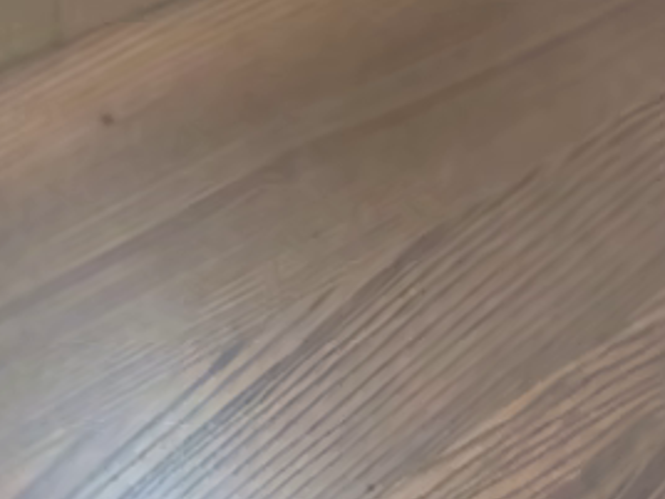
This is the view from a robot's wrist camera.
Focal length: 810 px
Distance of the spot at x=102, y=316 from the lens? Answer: 46.3 cm
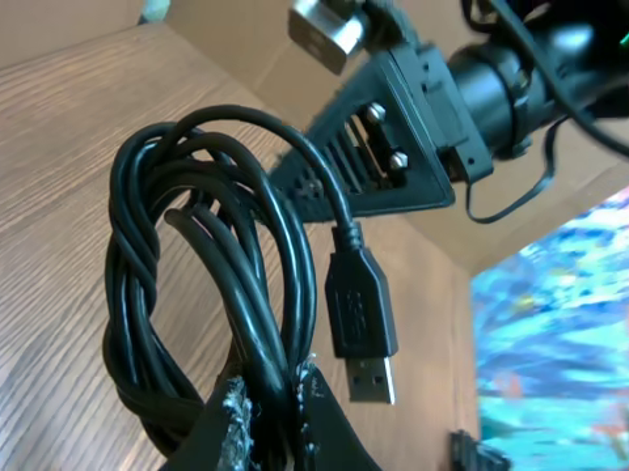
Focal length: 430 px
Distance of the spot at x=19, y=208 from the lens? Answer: 39.9 cm
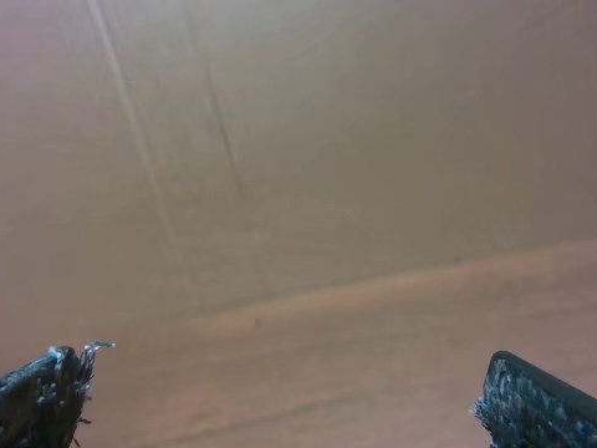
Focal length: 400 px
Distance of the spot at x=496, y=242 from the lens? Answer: 60.6 cm
